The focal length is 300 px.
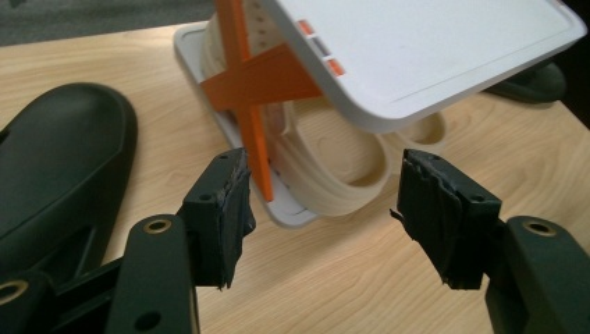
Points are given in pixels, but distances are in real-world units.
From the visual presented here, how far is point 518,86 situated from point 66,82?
584mm

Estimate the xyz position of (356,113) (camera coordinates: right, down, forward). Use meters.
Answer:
(0.027, -0.024, 0.133)

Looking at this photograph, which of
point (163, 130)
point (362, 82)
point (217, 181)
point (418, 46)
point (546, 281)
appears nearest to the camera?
point (546, 281)

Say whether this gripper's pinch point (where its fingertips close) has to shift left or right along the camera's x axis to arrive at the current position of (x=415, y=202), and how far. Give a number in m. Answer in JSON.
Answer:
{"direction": "right", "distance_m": 0.028}

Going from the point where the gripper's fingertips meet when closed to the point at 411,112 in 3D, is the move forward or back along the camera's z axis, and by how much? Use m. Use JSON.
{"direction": "forward", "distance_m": 0.028}

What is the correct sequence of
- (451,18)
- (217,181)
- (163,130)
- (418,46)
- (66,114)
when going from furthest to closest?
(163,130)
(66,114)
(451,18)
(418,46)
(217,181)

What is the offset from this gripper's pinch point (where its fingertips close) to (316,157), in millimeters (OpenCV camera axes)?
(7, -9, 131)

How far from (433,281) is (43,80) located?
416 millimetres

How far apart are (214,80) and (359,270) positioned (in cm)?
21.4

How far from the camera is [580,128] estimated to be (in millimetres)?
481

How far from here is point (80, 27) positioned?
3.436 feet

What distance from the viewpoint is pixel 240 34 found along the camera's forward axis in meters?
0.198

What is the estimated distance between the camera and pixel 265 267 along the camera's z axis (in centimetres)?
25.4

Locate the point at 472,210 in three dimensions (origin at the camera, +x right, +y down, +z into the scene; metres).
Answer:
(0.042, 0.010, 0.072)

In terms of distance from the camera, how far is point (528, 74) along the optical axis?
0.473 m

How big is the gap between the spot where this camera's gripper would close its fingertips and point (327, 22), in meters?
0.088

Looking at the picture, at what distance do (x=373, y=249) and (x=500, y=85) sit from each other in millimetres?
348

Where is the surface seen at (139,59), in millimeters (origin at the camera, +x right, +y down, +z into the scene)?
(-166, -115, 321)

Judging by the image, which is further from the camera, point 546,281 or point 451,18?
point 451,18

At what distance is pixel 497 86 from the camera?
451 millimetres

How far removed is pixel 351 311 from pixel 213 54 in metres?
0.267

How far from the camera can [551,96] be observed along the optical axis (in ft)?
1.540

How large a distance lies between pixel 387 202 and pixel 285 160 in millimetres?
128

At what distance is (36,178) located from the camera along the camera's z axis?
0.218m

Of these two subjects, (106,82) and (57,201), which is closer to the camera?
(57,201)

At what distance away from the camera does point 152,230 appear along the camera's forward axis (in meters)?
0.071
